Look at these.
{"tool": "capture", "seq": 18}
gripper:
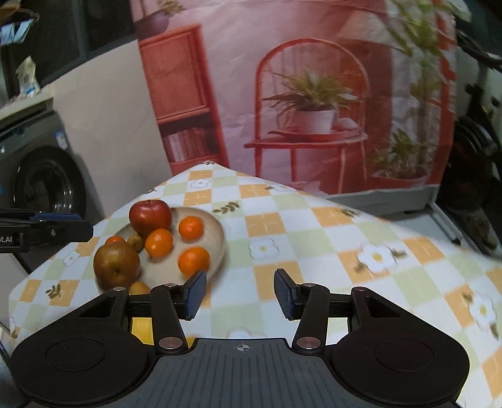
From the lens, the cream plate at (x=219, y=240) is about 0.309 m away.
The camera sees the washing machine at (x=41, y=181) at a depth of 0.865 m.
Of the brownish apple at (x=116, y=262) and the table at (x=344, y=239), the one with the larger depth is the table.
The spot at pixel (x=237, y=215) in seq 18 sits 0.385 m from the camera.
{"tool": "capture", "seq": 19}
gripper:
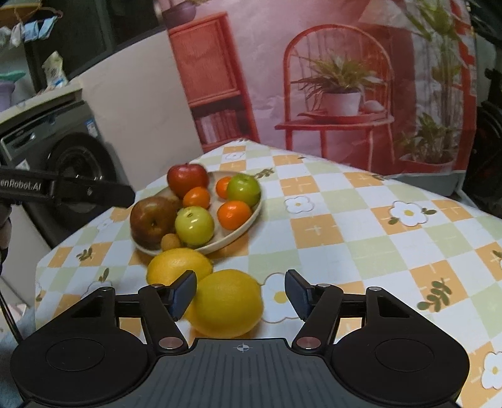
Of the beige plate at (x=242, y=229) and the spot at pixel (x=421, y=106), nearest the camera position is the beige plate at (x=242, y=229).
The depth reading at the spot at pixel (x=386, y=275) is 0.193 m.
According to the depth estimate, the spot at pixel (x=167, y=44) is 0.816 m from the camera.
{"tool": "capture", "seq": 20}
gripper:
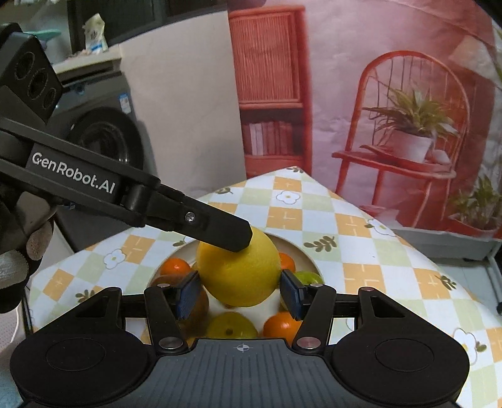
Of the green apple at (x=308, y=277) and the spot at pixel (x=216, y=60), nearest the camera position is the green apple at (x=308, y=277).
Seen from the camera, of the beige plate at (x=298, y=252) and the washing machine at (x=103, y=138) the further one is the washing machine.
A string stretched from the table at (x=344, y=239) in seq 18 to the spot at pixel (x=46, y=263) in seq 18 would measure 0.548 m.
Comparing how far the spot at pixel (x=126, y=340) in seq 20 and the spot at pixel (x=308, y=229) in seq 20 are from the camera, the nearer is the spot at pixel (x=126, y=340) in seq 20.
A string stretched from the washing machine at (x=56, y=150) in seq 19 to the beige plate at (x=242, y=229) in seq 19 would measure 1.009 m.
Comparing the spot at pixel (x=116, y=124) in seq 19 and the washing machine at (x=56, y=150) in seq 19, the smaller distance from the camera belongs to the washing machine at (x=56, y=150) in seq 19.
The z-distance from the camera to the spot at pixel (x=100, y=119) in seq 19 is 1.046 m.
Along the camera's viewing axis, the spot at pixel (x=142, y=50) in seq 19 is 0.833 m out.
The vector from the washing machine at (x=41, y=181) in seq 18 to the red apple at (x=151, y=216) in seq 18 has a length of 1.065 m.
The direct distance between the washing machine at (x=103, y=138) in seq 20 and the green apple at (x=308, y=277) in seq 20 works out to 1.119 m.
